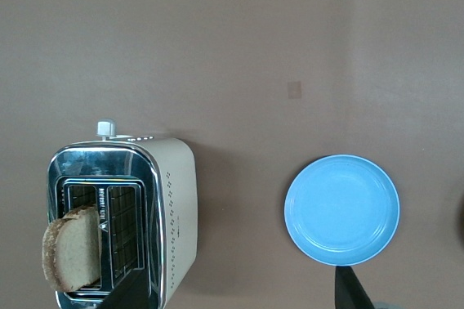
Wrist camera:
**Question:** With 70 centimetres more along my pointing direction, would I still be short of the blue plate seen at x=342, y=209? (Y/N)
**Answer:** N

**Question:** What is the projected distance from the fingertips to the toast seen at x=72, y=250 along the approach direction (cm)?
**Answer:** about 21.7 centimetres

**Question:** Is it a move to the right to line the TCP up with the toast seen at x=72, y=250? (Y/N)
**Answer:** N

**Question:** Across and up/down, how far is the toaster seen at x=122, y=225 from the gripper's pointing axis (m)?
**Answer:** left by 0.188 metres, then down by 0.061 metres

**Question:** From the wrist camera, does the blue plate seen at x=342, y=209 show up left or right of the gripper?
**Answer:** right

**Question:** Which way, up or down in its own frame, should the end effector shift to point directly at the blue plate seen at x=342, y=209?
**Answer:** down

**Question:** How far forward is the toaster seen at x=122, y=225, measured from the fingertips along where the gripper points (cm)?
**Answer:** about 27.3 centimetres

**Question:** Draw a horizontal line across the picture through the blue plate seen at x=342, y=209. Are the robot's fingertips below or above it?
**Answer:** below

